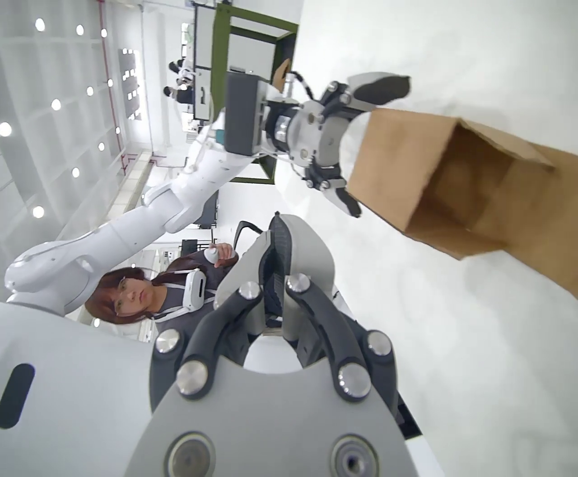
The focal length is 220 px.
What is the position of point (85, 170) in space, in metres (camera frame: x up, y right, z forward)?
(1.422, -4.682, 4.990)

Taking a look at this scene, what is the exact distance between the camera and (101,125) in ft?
17.648

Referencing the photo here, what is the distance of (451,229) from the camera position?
173 millimetres

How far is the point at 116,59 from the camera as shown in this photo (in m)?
5.116

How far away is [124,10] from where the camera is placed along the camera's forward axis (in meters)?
4.583

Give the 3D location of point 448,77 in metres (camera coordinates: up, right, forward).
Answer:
(0.146, 0.162, 0.189)

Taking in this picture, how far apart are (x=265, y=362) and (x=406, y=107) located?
45.0 centimetres

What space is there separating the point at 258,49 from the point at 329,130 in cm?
91.5

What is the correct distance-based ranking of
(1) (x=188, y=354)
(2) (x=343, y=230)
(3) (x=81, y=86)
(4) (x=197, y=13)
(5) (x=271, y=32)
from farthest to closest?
(3) (x=81, y=86)
(4) (x=197, y=13)
(5) (x=271, y=32)
(2) (x=343, y=230)
(1) (x=188, y=354)

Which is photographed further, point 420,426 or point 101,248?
point 101,248

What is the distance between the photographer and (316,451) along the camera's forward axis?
4.4cm

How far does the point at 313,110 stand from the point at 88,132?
702.2 cm

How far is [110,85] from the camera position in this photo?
17.563ft

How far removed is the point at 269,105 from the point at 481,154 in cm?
22.5

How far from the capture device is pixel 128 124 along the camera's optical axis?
575.7 centimetres

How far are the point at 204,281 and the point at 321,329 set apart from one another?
0.905m

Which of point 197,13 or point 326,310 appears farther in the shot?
point 197,13

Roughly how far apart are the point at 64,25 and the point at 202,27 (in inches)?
220.11

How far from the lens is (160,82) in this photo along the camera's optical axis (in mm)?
5317

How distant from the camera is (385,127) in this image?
17.2 cm

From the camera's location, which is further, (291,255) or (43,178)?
(43,178)

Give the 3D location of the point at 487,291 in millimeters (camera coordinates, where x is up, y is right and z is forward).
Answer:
(-53, 179, 171)

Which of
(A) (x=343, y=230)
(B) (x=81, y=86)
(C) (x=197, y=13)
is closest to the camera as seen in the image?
(A) (x=343, y=230)
